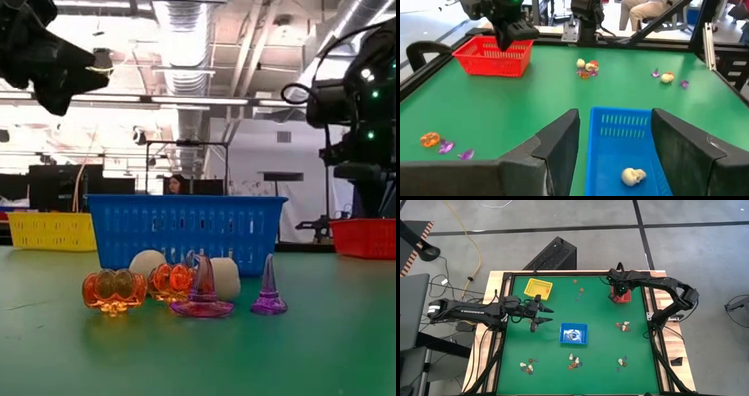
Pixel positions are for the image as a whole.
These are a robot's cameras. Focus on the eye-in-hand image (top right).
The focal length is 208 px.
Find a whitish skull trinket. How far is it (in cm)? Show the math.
Pixel: (632, 175)
Edges: (621, 177), (645, 177)
Span in pixels = 645 - 621 = 24 px
True span: about 3.3 cm
Depth = focal length * true span / span in pixels = 208 * 3.3 / 24 = 28.6 cm
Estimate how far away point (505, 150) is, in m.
0.318
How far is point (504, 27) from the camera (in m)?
0.411
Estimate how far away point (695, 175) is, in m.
0.066
